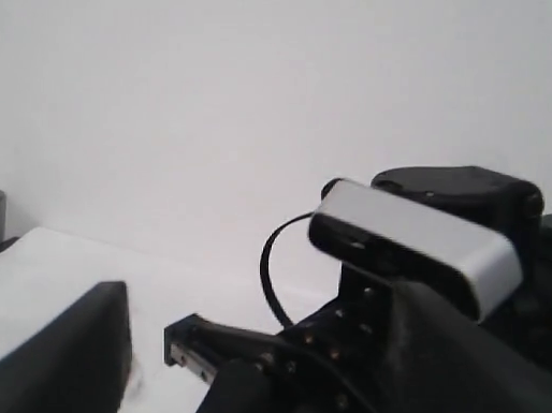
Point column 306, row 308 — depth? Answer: approximately 70.5 centimetres
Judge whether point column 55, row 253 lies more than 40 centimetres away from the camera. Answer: yes
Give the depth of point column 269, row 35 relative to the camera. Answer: approximately 68.0 centimetres
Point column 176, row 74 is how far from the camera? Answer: approximately 70.8 centimetres
